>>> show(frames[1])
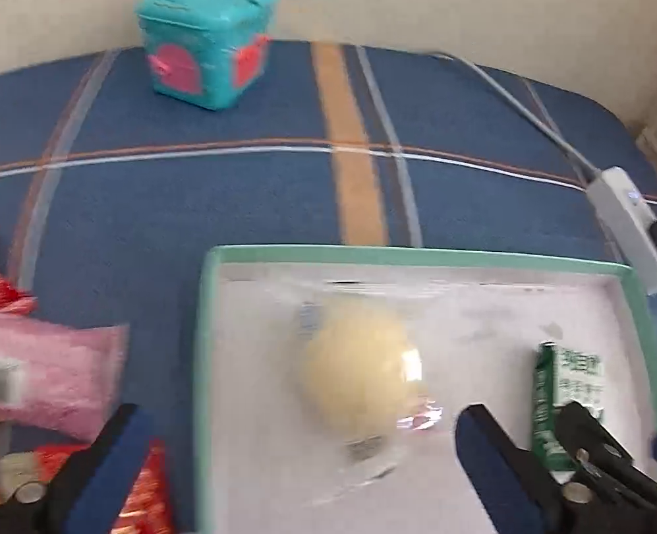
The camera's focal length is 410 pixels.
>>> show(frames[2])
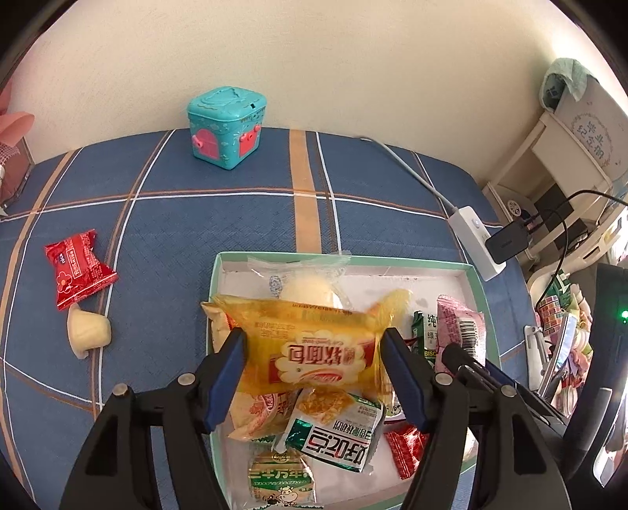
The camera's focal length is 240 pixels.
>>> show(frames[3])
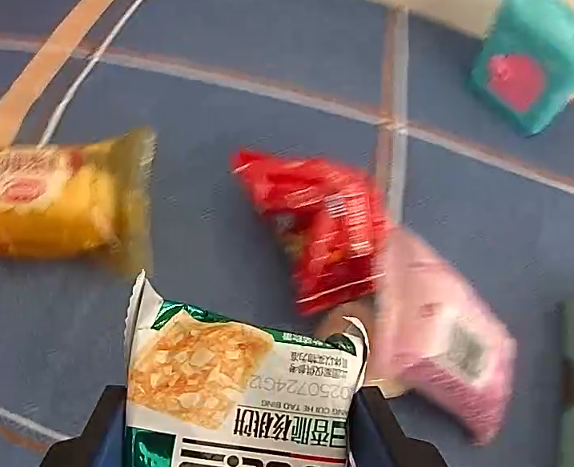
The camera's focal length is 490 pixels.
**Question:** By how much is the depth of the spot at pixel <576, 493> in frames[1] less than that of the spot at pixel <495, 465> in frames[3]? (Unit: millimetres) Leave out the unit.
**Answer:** 141

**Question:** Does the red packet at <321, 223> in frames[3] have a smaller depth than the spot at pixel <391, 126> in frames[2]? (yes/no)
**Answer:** yes

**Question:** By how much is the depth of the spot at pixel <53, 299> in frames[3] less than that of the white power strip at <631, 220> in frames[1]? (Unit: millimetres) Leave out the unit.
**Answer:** 69

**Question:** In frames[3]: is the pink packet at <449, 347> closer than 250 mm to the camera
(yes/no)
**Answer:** yes

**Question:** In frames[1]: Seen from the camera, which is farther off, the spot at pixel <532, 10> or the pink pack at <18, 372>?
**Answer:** spot at pixel <532, 10>

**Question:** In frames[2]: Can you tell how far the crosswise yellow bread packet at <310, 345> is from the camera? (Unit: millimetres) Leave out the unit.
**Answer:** 105

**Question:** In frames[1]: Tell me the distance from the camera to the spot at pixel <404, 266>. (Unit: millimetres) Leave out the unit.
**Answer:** 216

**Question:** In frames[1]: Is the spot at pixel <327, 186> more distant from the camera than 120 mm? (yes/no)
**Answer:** yes

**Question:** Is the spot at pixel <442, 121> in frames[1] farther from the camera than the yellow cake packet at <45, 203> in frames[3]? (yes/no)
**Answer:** yes

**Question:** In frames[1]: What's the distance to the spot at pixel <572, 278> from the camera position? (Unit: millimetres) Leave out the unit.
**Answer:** 244

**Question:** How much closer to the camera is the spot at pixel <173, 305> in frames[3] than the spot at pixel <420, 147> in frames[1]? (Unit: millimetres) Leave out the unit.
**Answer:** 168

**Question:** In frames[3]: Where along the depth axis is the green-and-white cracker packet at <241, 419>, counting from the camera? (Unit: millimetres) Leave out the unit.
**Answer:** 102

